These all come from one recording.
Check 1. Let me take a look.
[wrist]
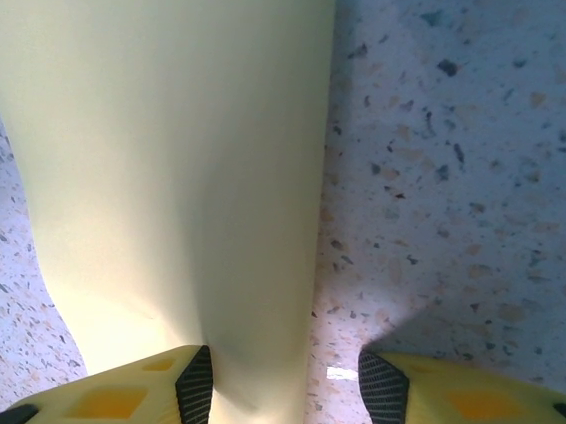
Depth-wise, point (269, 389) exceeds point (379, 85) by 4 centimetres.
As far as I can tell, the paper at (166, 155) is 8 centimetres from the camera.
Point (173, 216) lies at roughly 9 centimetres from the camera.
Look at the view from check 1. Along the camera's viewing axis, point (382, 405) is 9 centimetres out.
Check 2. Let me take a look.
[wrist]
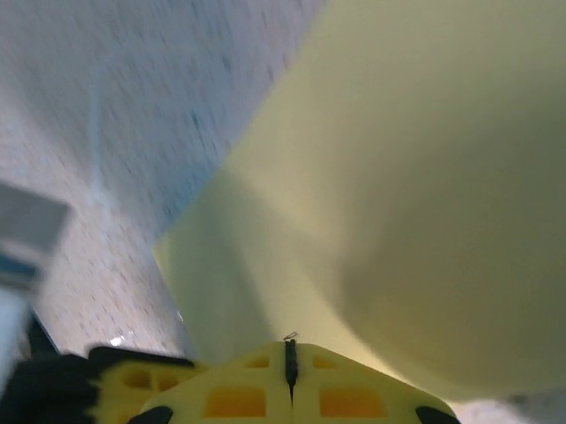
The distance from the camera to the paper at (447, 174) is 9 centimetres.
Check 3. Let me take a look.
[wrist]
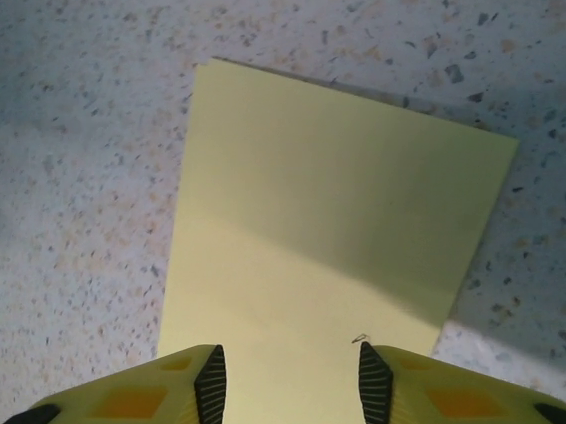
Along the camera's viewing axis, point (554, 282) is 9 centimetres out.
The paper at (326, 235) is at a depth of 12 centimetres.
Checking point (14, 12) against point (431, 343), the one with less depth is point (431, 343).
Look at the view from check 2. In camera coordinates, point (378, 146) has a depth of 10 centimetres.
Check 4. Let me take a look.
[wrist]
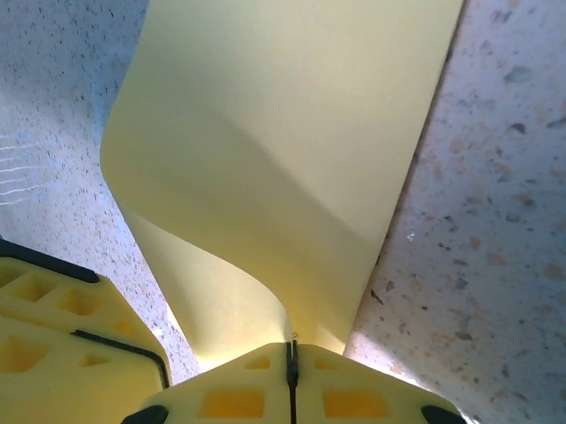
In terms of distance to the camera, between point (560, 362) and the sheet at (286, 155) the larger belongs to the sheet at (286, 155).
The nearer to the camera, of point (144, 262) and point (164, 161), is point (164, 161).
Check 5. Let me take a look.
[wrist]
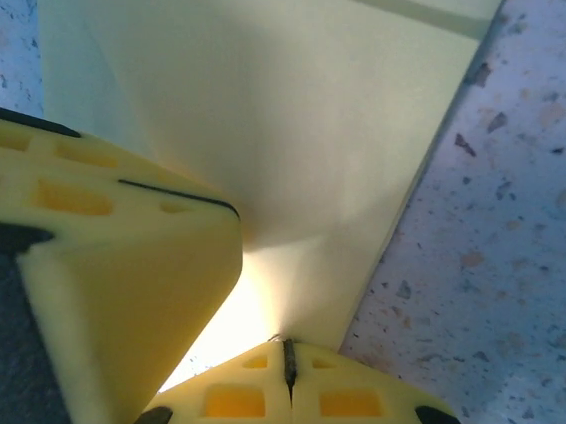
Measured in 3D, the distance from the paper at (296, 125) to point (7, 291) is 5 centimetres.
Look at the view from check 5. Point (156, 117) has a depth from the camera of 9 centimetres.
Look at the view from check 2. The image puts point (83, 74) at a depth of 21 centimetres.
